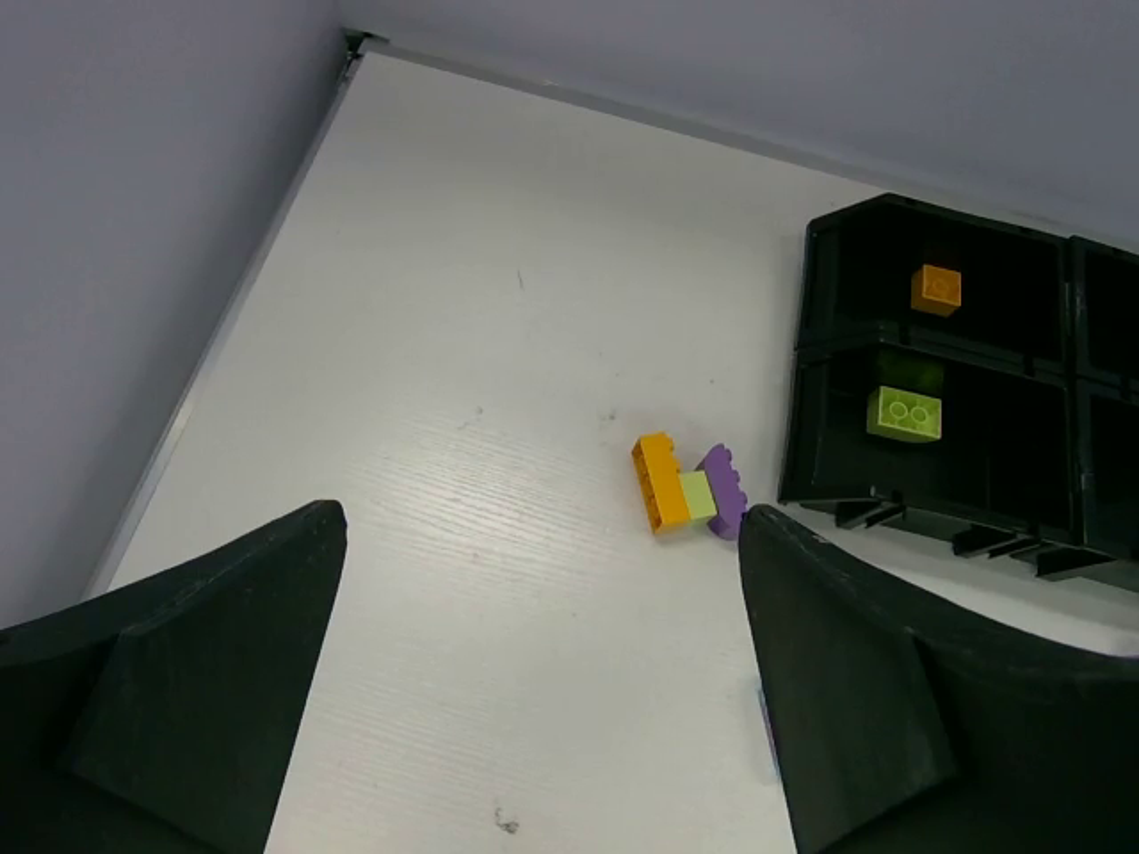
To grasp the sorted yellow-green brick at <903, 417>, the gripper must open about 3.7cm.
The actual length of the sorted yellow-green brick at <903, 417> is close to 5.3cm.
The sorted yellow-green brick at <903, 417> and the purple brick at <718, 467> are 15.2cm apart.
